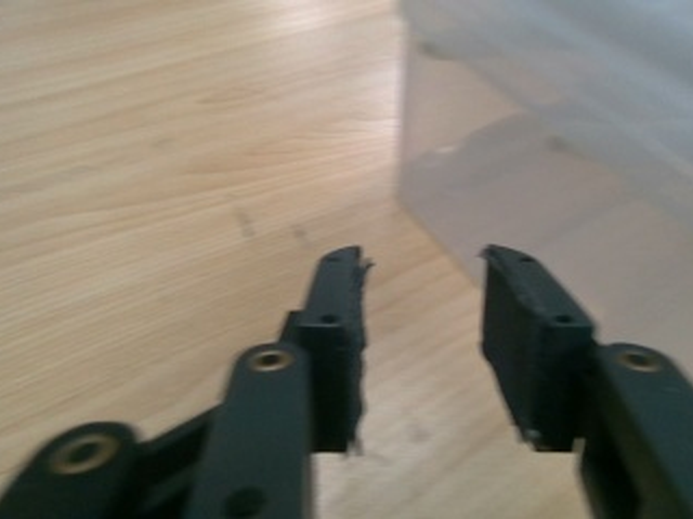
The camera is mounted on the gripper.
Is the surface at x=254, y=139 nearer the camera than the surface at x=442, y=366, or is it the reverse? Answer: the surface at x=442, y=366
Is the surface at x=535, y=405 nearer the camera than the surface at x=410, y=217, or is it the reverse? Answer: the surface at x=535, y=405
Is the surface at x=115, y=351 nearer the camera than the surface at x=154, y=87, or is it the reverse? Answer: the surface at x=115, y=351
